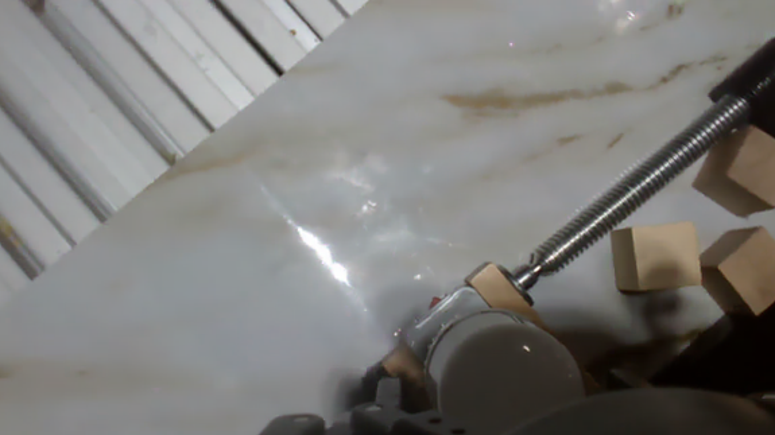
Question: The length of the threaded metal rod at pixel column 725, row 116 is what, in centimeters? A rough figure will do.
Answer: 14 cm

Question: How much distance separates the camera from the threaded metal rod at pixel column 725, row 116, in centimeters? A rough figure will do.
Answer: 30 cm

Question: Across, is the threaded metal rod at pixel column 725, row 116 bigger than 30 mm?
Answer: no

